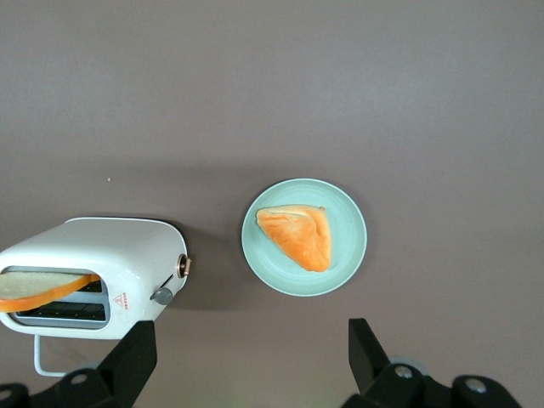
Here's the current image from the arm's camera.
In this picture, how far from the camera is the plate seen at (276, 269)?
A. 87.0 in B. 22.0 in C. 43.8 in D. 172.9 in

B

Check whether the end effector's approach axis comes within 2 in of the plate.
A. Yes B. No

B

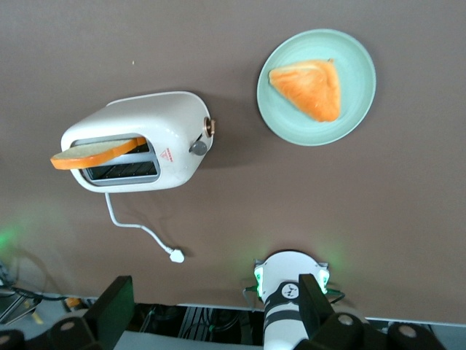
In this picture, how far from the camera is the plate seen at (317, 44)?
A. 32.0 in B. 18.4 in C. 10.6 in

B

